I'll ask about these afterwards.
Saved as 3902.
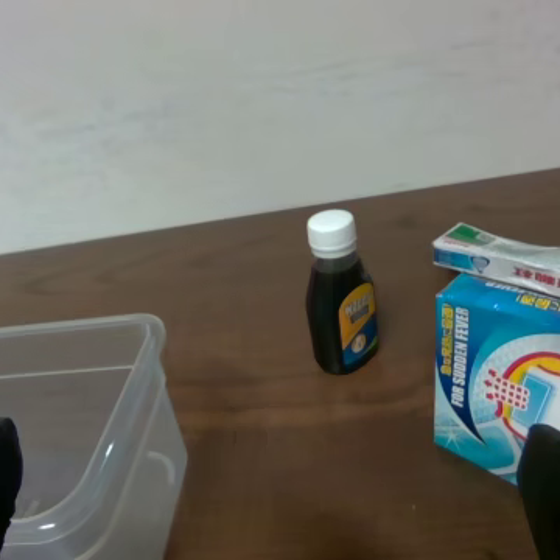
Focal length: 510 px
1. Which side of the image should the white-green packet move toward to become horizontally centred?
Left
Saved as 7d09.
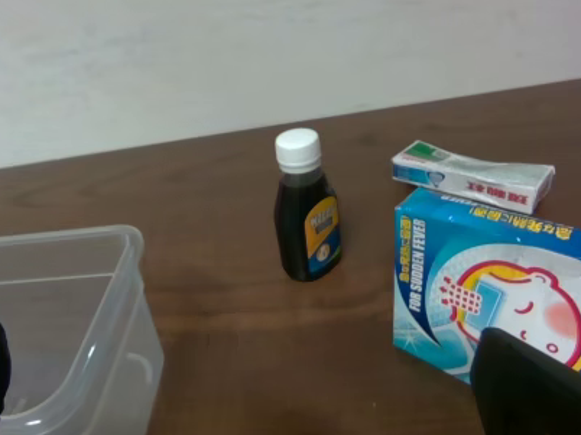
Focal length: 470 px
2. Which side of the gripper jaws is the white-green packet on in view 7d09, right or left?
Right
